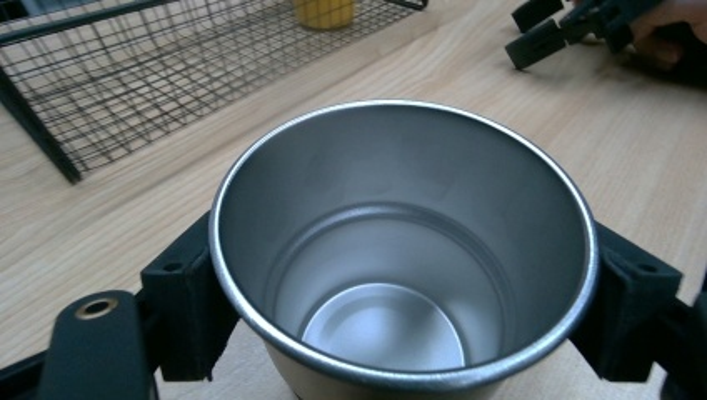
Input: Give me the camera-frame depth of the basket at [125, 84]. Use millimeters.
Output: 292 millimeters.
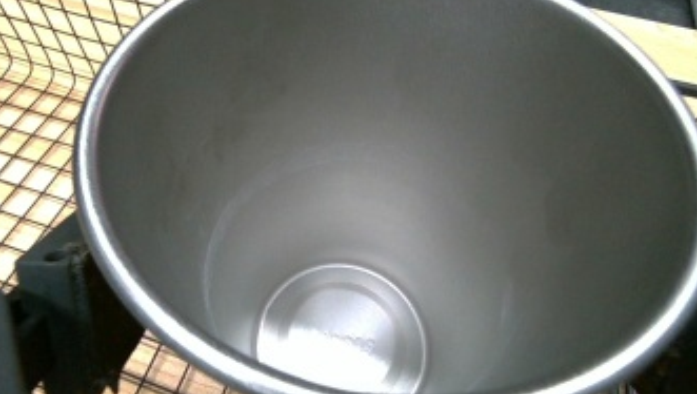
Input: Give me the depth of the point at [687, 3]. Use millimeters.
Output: 1476 millimeters.
